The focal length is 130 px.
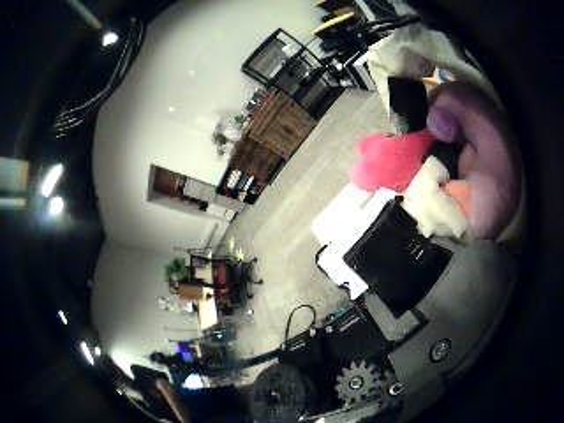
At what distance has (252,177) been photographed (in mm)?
2371

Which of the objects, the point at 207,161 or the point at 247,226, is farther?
the point at 247,226

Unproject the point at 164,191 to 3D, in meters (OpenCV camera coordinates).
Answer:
(-2.648, -0.392, 2.451)

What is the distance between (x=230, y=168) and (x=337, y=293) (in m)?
2.364

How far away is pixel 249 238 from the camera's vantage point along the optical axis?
98.35 inches

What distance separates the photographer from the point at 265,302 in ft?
5.396

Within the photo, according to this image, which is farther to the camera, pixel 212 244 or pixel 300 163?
pixel 212 244

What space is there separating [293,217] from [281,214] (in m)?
0.283

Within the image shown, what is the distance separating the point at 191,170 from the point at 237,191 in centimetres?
95.5

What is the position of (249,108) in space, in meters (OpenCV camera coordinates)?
(-0.449, -1.491, 1.665)

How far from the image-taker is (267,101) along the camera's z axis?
150.2 centimetres

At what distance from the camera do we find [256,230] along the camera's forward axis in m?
2.387

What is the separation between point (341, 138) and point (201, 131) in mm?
2044

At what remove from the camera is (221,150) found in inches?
78.13

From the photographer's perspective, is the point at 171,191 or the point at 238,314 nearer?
the point at 238,314

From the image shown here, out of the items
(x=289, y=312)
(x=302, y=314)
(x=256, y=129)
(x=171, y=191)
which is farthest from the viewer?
(x=171, y=191)

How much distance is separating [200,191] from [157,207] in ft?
4.139

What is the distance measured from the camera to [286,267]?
155.9cm

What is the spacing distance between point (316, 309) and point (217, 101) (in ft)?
9.609

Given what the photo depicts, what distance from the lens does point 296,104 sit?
63.90 inches

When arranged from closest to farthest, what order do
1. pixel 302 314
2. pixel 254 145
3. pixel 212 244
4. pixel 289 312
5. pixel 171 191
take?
pixel 302 314 → pixel 289 312 → pixel 254 145 → pixel 171 191 → pixel 212 244

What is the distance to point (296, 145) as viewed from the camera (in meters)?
2.065

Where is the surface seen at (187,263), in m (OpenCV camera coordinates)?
(-3.084, 1.861, 3.709)
